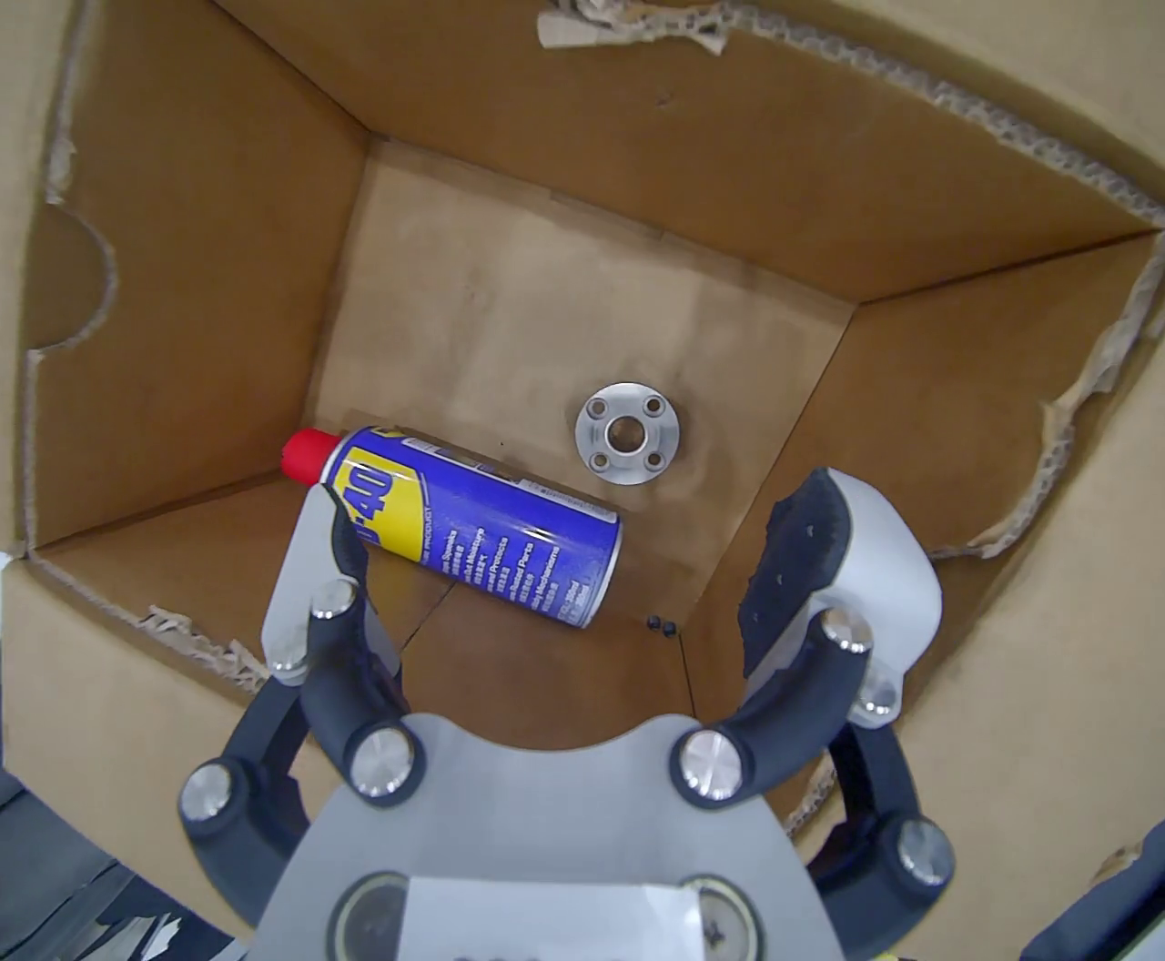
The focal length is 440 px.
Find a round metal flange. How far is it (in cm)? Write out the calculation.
Pixel: (629, 434)
Opposite edges: (575, 434), (679, 434)
Apparent size = 679 - 575 = 104 px
Real size ~ 5.6 cm
Distance = focal length * real size / apparent size = 440 * 5.6 / 104 = 23.7 cm
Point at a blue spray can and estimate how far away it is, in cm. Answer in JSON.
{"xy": [472, 528], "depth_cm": 21.6}
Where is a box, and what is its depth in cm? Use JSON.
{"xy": [183, 275], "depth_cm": 17.9}
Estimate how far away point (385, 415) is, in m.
0.280
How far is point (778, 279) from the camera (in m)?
0.226
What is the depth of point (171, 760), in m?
0.147
